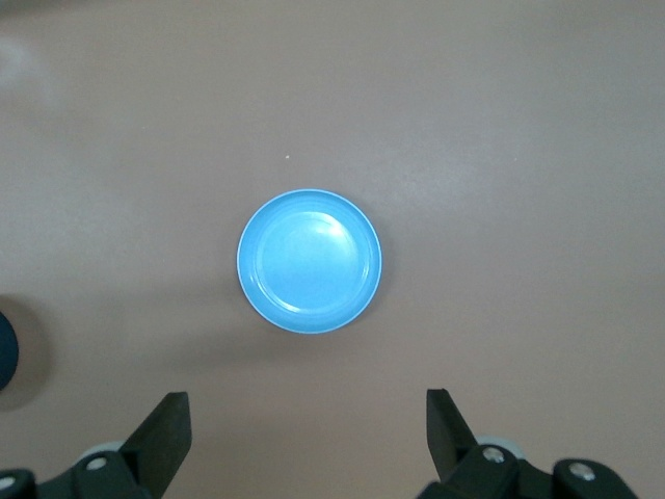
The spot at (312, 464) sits 59.5 centimeters from the camera.
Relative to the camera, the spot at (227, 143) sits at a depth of 56.6 centimeters.
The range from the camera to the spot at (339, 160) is 56.1 centimeters.
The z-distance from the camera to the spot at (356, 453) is 59.1 centimeters.
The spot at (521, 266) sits 56.0 centimeters from the camera.
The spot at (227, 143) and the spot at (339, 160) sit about 16.0 centimeters from each other.
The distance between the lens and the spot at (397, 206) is 56.2 centimeters.
